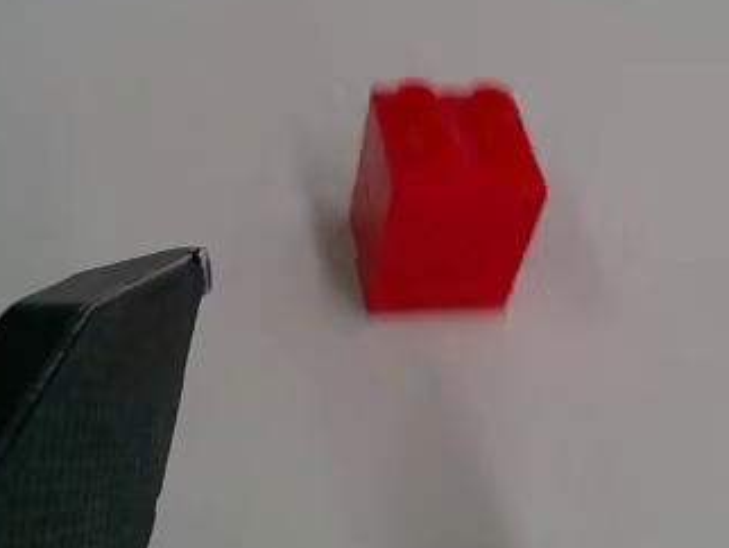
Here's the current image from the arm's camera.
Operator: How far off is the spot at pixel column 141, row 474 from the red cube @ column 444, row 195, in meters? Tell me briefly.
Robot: Looks like 0.097 metres.
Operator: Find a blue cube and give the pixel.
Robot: I can't find the blue cube in this picture.
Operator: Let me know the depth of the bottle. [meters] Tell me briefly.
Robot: No bottle in view, so I can't say.
